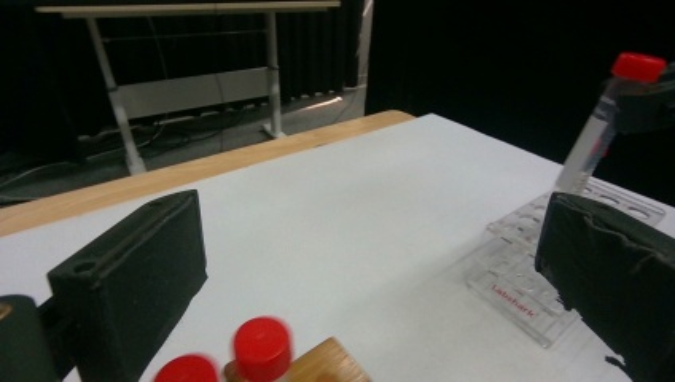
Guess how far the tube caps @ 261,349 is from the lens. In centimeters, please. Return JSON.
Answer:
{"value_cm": 11.7}
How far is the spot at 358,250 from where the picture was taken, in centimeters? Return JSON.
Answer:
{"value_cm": 35.3}
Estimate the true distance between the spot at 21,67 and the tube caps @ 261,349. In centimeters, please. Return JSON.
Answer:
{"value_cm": 168.8}
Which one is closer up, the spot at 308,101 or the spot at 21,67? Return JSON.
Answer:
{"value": "spot at 21,67"}
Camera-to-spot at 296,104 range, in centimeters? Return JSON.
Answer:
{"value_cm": 251.3}
